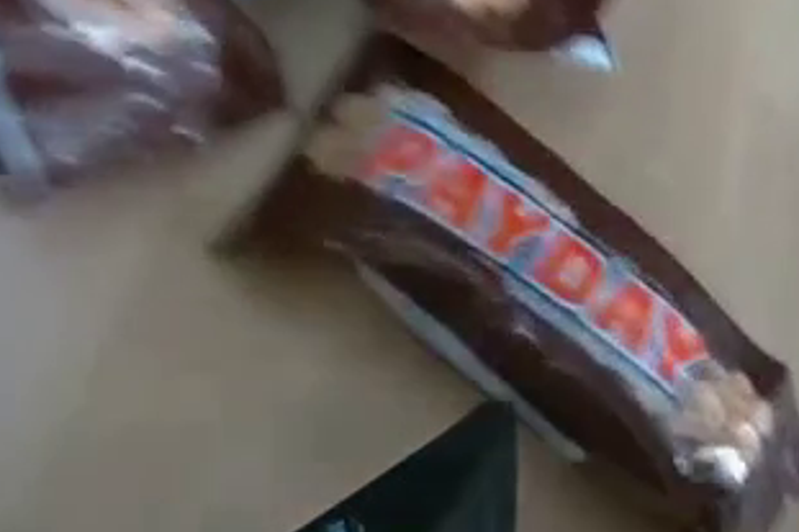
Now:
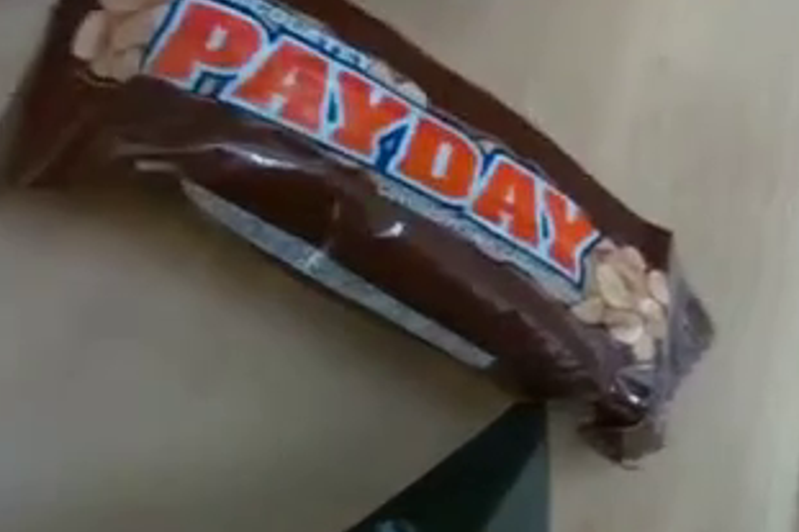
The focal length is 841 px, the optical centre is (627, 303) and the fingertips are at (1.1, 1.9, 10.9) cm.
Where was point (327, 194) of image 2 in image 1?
[467, 288]
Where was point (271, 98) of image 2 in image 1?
[436, 202]
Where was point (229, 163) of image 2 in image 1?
[395, 251]
